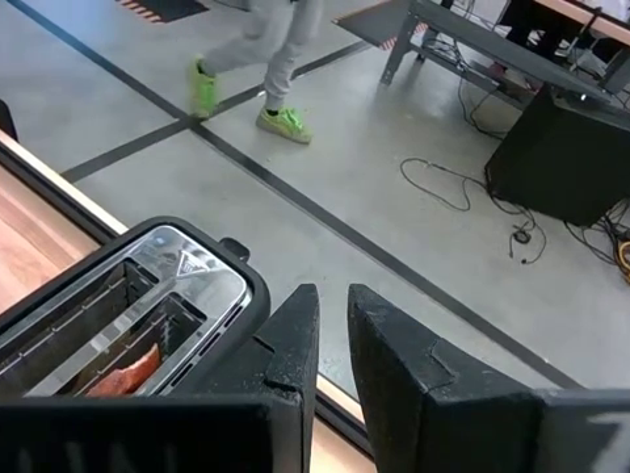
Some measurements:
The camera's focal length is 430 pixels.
closer: the surface at column 589, row 267 or the surface at column 521, row 313 = The surface at column 521, row 313.
sensor-to-surface at column 421, row 30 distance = 3.2 m.
the surface at column 328, row 354 camera range = 1.5 m.
